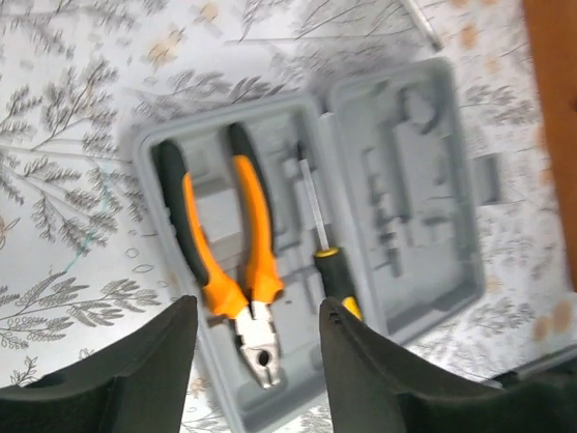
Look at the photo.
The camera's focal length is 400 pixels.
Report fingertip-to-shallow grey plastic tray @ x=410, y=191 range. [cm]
20.3
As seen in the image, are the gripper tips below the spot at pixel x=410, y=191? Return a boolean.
True
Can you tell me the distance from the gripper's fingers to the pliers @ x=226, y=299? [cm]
8.8
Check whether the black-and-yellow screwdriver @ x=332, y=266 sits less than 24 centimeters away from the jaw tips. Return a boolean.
True
